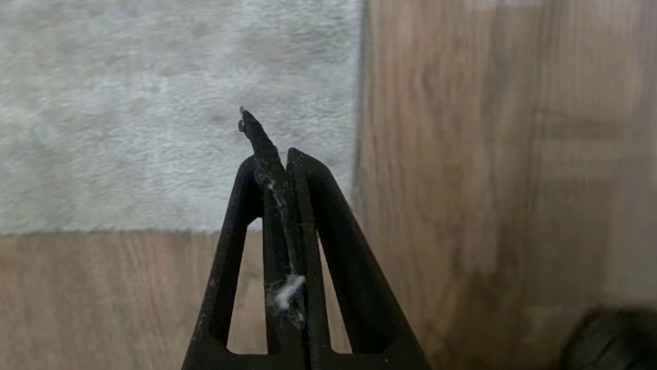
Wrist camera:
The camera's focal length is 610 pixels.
The surface at 6,118 — depth? (Unit: mm) In this image, the depth of the surface at 6,118 is roughly 442 mm.
In terms of distance from the camera, by what margin does the surface at 458,295 exceed the surface at 213,93? (Unit: mm) Relative to the camera, the surface at 458,295 is deeper than the surface at 213,93 by 104 mm.
distance camera the surface at 631,47
(Unit: mm) The surface at 631,47 appears at a camera distance of 485 mm.
Tell me how far into the scene the surface at 2,311 sits, measured from the camera. (Unit: mm) Relative to the camera, the surface at 2,311 sits at a depth of 514 mm.
Could you estimate how far the surface at 587,92 is from the camera? (Unit: mm) In camera coordinates, the surface at 587,92 has a depth of 495 mm.
the camera and the surface at 18,272 more than 290 mm apart? Yes.
Distance from the surface at 631,47 to the surface at 2,311? (Unit: mm) The direct distance between the surface at 2,311 and the surface at 631,47 works out to 561 mm.
Give an estimate of the distance between the surface at 213,93 and the surface at 458,295. (Unit: mm) The actual distance between the surface at 213,93 and the surface at 458,295 is close to 278 mm.
